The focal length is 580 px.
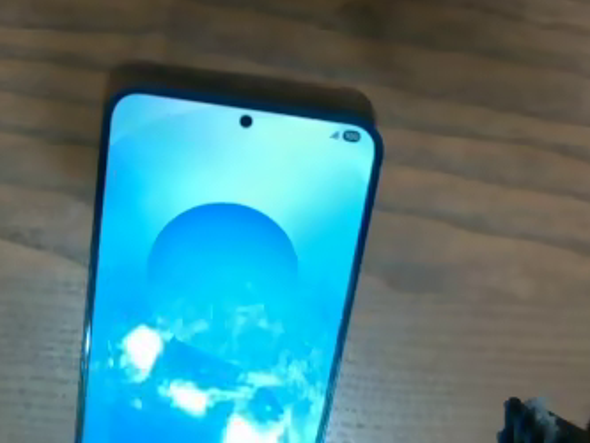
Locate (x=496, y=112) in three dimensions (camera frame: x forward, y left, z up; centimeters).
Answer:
(16.9, -5.6, 3.0)

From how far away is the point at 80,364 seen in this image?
168 mm

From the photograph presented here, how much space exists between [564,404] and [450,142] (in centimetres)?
9.4

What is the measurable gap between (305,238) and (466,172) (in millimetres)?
51

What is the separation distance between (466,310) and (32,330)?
0.433 feet

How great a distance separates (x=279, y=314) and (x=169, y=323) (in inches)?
1.24

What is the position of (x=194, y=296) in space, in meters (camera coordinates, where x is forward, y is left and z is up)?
(0.161, 0.029, -0.021)

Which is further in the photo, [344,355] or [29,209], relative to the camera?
[344,355]

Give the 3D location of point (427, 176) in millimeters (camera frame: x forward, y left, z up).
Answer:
(170, -37, 13)

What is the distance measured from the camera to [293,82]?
0.16 m

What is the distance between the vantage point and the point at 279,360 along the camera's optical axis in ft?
0.55

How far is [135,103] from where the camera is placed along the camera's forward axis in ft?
0.49

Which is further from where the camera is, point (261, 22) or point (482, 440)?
point (482, 440)

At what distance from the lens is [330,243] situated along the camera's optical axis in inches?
6.37

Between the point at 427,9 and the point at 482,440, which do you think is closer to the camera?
the point at 427,9

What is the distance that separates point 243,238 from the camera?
0.16 m

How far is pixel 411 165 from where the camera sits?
169 mm

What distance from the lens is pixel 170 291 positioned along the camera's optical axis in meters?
0.16

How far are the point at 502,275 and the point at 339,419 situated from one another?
0.07 metres

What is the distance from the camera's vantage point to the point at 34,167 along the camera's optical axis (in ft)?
0.51

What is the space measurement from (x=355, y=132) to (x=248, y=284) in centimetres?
5.1
